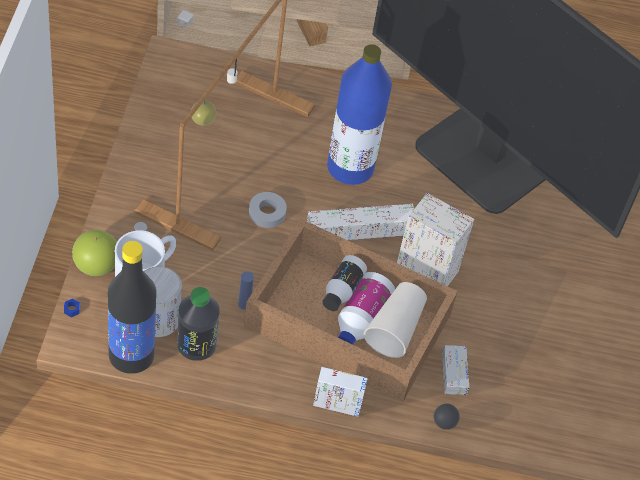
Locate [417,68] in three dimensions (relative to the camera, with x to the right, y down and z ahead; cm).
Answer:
(18.2, -32.1, 290.8)

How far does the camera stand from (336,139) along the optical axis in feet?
9.106

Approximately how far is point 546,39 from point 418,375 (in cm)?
60.1

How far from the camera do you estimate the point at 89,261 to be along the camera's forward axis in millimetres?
2618

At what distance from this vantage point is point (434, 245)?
2.632m

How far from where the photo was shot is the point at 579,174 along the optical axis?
106.77 inches

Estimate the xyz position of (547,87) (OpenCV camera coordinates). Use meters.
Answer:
(0.388, -0.260, 2.652)

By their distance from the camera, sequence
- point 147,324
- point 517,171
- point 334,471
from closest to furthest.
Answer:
point 147,324 < point 517,171 < point 334,471

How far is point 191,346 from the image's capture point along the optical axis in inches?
100.74

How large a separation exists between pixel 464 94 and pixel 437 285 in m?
0.402

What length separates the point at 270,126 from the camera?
290.8 centimetres

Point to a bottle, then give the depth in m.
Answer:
(131,314), 2.422 m

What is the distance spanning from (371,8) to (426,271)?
119.9cm

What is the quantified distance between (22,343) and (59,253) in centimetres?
24.3

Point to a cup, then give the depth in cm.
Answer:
(396,321), 256.2 cm

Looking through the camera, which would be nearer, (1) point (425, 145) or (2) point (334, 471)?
(1) point (425, 145)

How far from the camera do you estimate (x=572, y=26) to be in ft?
8.278

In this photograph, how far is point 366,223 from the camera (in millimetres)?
2741

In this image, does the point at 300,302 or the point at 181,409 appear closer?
the point at 300,302
